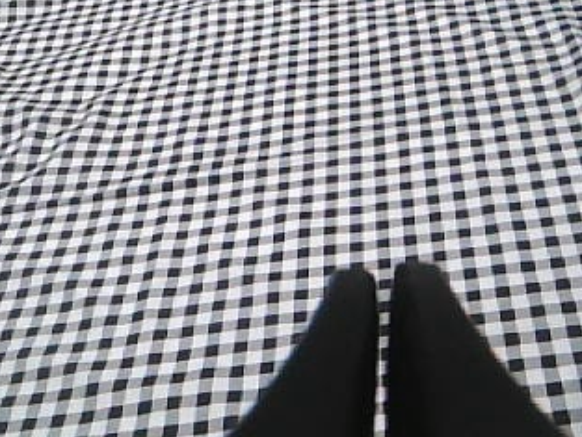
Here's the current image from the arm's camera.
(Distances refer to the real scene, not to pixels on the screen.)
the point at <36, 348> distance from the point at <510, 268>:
14 inches
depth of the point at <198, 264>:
30 inches
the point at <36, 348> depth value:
29 inches
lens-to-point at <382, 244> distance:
28 inches
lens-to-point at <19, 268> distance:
32 inches
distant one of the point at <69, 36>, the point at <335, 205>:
the point at <69, 36>
